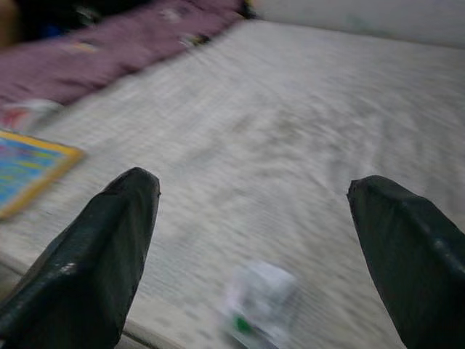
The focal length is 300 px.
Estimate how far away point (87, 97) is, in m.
0.650
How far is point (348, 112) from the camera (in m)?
0.635
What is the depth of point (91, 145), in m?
0.505
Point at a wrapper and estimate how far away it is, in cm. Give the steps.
Pixel: (260, 304)
Opposite edges: (223, 298), (286, 311)
Size in pixels = sqrt((286 - 223)^2 + (311 - 298)^2) = 64 px
Real size ≈ 6.3 cm
Depth = focal length * real size / size in pixels = 300 * 6.3 / 64 = 29.5 cm
